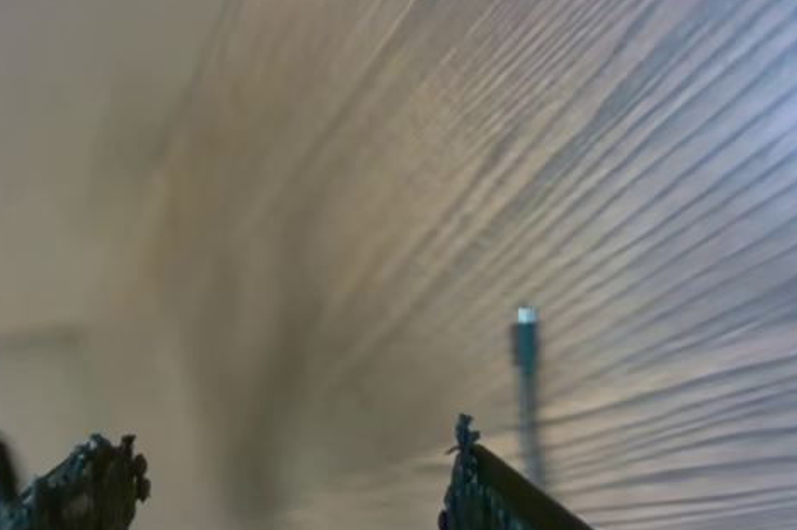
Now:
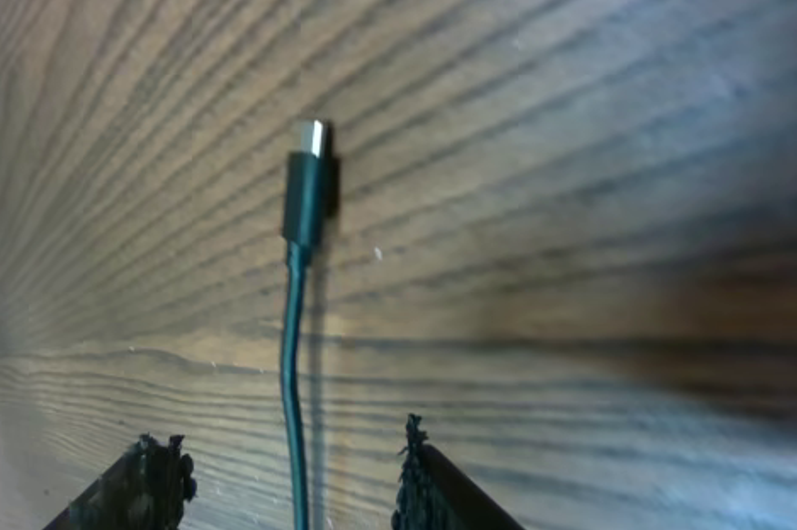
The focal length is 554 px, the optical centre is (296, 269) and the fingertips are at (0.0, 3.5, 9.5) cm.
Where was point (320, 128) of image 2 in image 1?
[527, 311]
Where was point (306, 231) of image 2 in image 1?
[528, 359]
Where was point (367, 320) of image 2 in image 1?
[567, 404]
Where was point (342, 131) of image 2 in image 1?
[539, 310]
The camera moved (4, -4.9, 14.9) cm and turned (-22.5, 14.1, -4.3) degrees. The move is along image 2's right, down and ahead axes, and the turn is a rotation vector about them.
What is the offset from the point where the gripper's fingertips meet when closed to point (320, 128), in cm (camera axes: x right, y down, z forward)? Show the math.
Match in image 1: (527, 311)
Lens distortion: small
Without the rotation = (527, 311) rotated by (22.5, -14.1, 4.3) degrees = (389, 103)
Parallax in x = 389 - 320 = 69 px
Pixels from centre = 389 - 296 = 93 px
Depth = (focal length · move right - pixels from centre · move ahead) / parallax = (554 · 4 - 93 · 14.9) / 69 = (2216 - 1385.7) / 69 = 830.3 / 69 = 12.0 cm
Right of the camera = (x - centre x) · depth / focal length = (320 - 296) · 12.0 / 554 = 0.5 cm
Down from the camera = (y - centre y) · depth / focal length = (128 - 269) · 12.0 / 554 = -3.1 cm
From the fingertips = (right, down, depth) - fingertips = (0.5, -3.1, 12.0) - (0.0, 3.5, 9.5) = (0.5, -6.6, 2.5) cm
Between the fingers? no
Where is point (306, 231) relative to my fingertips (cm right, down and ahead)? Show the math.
Match in image 1: (528, 359)
Lens distortion: small
Without the rotation = (528, 359) rotated by (22.5, -14.1, 4.3) degrees = (381, 150)
Parallax in y = 150 - 231 = -81 px
Pixels from centre = 150 - 269 = -119 px
Depth = (focal length · move down - pixels from centre · move ahead) / parallax = (554 · (-4.9) - (-119) · 14.9) / (-81) = (-2714.6 - (-1773.1)) / (-81) = -941.5 / (-81) = 11.6 cm
Right of the camera = (x - centre x) · depth / focal length = (306 - 296) · 11.6 / 554 = 0.2 cm
Down from the camera = (y - centre y) · depth / focal length = (231 - 269) · 11.6 / 554 = -0.8 cm
From the fingertips = (right, down, depth) - fingertips = (0.2, -0.8, 11.6) - (0.0, 3.5, 9.5) = (0.2, -4.3, 2.1) cm
Between the fingers? no
